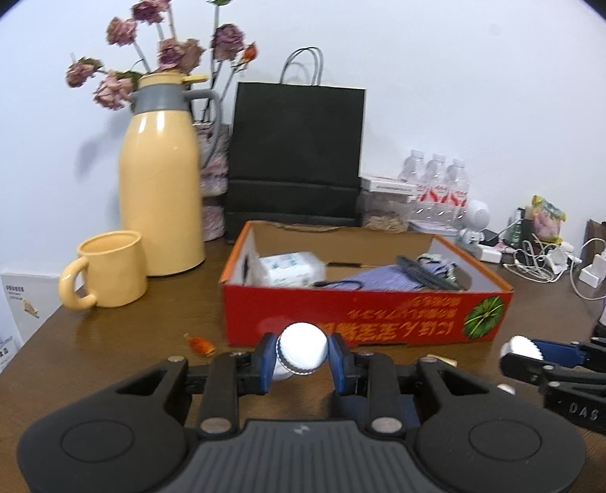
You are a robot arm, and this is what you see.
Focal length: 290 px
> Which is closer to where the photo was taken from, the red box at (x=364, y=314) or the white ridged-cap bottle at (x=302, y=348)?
The white ridged-cap bottle, it seems.
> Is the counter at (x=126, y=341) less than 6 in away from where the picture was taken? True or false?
False.
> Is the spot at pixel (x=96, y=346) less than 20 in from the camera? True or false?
True.
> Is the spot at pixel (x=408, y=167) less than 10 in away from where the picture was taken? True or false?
False.
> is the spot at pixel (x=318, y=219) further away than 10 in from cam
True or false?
True.
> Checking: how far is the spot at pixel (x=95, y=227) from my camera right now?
It's roughly 24.8 in from the lens.
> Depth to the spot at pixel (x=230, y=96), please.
Looks like 22.5 in.
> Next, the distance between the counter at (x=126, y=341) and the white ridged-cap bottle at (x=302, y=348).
Roughly 8.8 in.
